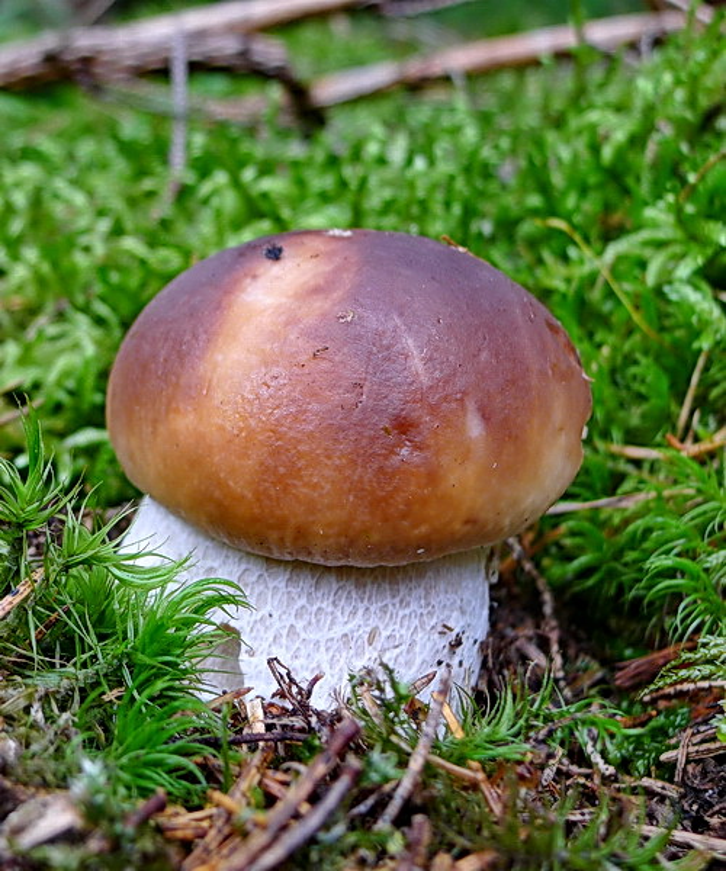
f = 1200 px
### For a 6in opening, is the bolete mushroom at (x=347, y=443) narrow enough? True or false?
true

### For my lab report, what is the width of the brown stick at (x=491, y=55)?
0.4in

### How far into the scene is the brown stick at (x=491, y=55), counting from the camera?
17.4in

